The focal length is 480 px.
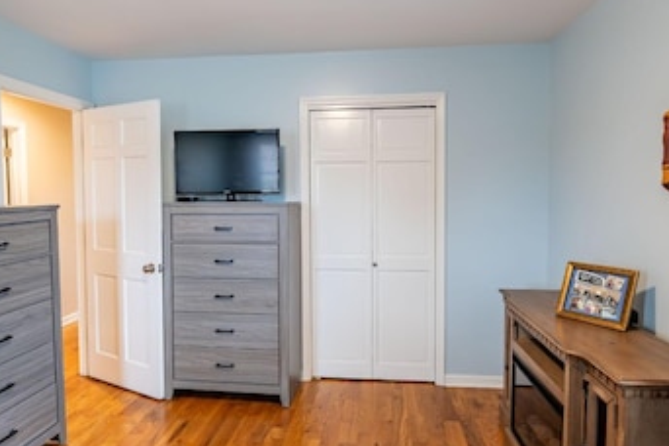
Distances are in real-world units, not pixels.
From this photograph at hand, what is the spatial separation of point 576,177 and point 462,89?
38.2 inches

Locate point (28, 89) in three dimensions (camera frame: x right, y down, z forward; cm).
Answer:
(-186, -82, 284)

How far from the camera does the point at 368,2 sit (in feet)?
8.05

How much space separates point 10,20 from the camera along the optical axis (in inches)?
105

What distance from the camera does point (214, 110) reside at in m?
3.45

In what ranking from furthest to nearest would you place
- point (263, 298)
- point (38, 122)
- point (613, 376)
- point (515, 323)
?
point (38, 122)
point (263, 298)
point (515, 323)
point (613, 376)

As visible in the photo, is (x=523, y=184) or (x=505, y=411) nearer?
(x=505, y=411)

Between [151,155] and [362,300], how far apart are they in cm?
175

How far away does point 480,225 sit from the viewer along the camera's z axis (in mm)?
3326

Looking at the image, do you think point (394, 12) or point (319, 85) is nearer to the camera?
point (394, 12)

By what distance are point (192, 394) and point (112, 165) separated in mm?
1652

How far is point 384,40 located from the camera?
3075mm

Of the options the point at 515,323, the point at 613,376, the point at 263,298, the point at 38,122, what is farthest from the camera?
the point at 38,122

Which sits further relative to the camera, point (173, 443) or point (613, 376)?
point (173, 443)

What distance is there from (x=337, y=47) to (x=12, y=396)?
8.93 ft

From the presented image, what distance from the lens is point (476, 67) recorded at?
3.25 metres

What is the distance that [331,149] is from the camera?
339 centimetres

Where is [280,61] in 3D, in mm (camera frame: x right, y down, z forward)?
(-388, -1155, 3373)

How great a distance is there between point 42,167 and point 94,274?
186 cm

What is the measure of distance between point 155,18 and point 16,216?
1.29 meters

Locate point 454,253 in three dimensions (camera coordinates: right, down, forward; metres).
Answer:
(0.83, 0.21, 3.35)

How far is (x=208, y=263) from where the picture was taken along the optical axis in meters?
3.11

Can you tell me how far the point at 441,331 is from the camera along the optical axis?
11.1 feet
